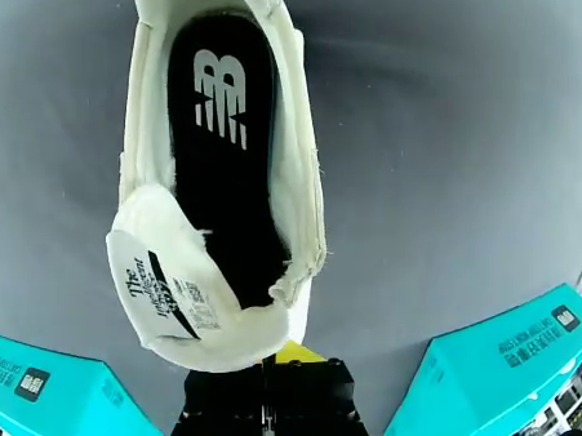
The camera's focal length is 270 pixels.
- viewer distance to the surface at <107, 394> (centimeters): 23
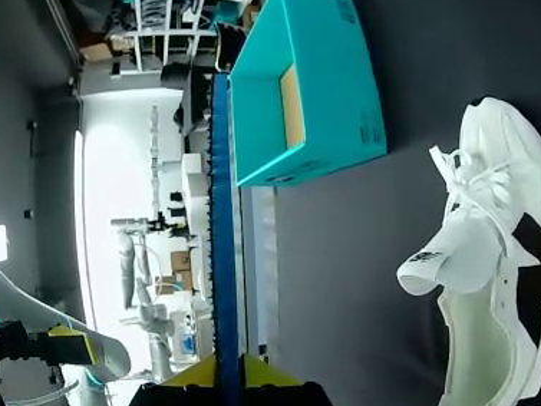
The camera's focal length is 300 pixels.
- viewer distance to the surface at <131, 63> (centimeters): 423
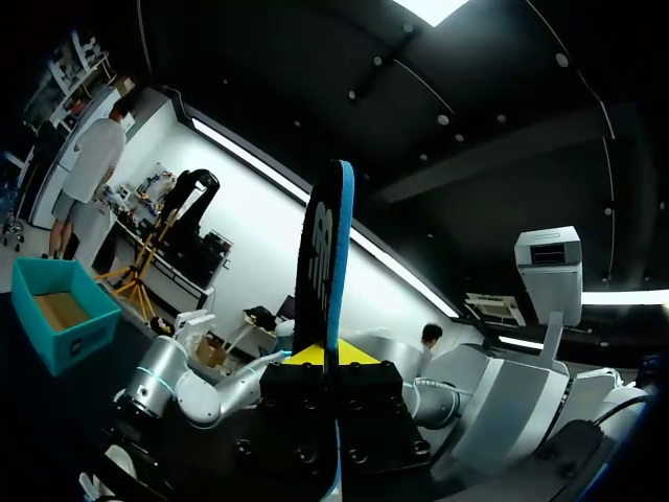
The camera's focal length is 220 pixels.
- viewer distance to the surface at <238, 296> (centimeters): 281
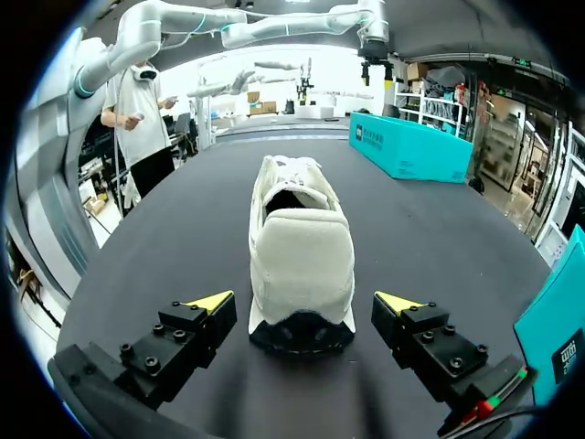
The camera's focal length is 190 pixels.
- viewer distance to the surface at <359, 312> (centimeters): 16
